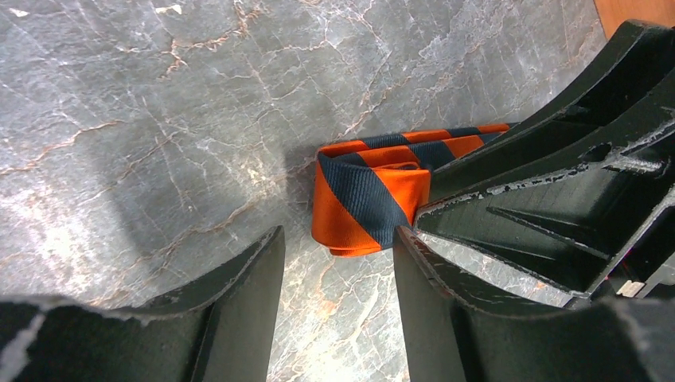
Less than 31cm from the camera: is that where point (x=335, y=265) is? yes
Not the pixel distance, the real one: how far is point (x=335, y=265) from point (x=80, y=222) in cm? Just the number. 11.1
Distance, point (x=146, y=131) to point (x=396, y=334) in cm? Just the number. 17.2
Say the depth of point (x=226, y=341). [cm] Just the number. 7.3
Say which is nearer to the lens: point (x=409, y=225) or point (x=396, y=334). point (x=409, y=225)
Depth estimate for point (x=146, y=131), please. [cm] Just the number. 13.0
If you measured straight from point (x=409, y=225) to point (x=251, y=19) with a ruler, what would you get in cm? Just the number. 11.7
